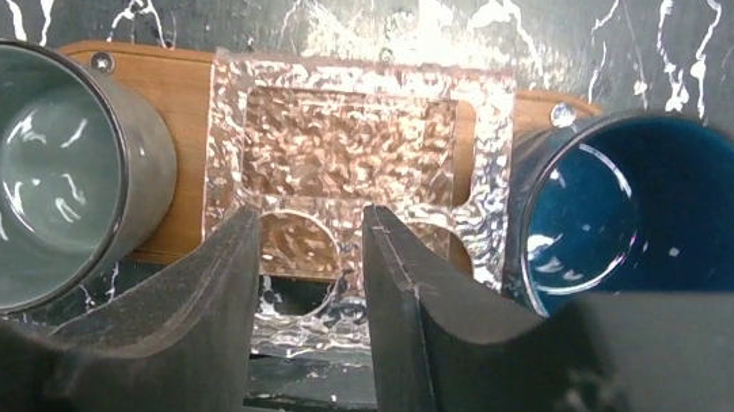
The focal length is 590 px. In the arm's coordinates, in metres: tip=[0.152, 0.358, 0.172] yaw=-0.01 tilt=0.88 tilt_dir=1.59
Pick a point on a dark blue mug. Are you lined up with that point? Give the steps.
Dark blue mug: pixel (645, 206)
Going straight down, the gripper lands at: (297, 198)
Error right in the picture ≈ 0.149 m
Error up in the picture ≈ -0.011 m
Picture right, in the arm's axes = (cos(yaw), sin(yaw)) = (cos(-0.01), sin(-0.01)) = (1.000, -0.010)
Picture up, in the arm's axes = (-sin(yaw), cos(yaw)) = (0.010, 1.000)
Move = error right × picture right + error up × picture up = 0.149 × (1.000, -0.010) + (-0.011) × (0.010, 1.000) = (0.149, -0.012) m
New position = tip + move = (0.152, 0.358) + (0.149, -0.012) = (0.301, 0.346) m
Distance to move = √(0.149² + (-0.012)²) = 0.149 m
Lined up (within 0.02 m)? 0.149 ≥ 0.02, so no
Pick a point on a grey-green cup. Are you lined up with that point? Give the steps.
Grey-green cup: pixel (0, 172)
Going straight down, the gripper lands at: (297, 198)
Error right in the picture ≈ -0.136 m
Error up in the picture ≈ 0.008 m
Picture right, in the arm's axes = (cos(yaw), sin(yaw)) = (cos(-0.01), sin(-0.01)) = (1.000, -0.010)
Picture up, in the arm's axes = (-sin(yaw), cos(yaw)) = (0.010, 1.000)
Move = error right × picture right + error up × picture up = -0.136 × (1.000, -0.010) + 0.008 × (0.010, 1.000) = (-0.136, 0.009) m
New position = tip + move = (0.152, 0.358) + (-0.136, 0.009) = (0.016, 0.367) m
Distance to move = √((-0.136)² + 0.009²) = 0.136 m
Lined up (within 0.02 m)? 0.136 ≥ 0.02, so no
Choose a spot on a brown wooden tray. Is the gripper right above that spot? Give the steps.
Brown wooden tray: pixel (179, 91)
Going straight down, the gripper lands at: (297, 198)
Error right in the picture ≈ -0.059 m
Error up in the picture ≈ 0.044 m
Picture right, in the arm's axes = (cos(yaw), sin(yaw)) = (cos(-0.01), sin(-0.01)) = (1.000, -0.010)
Picture up, in the arm's axes = (-sin(yaw), cos(yaw)) = (0.010, 1.000)
Move = error right × picture right + error up × picture up = -0.059 × (1.000, -0.010) + 0.044 × (0.010, 1.000) = (-0.059, 0.045) m
New position = tip + move = (0.152, 0.358) + (-0.059, 0.045) = (0.093, 0.403) m
Distance to move = √((-0.059)² + 0.045²) = 0.074 m
Lined up (within 0.02 m)? 0.074 ≥ 0.02, so no
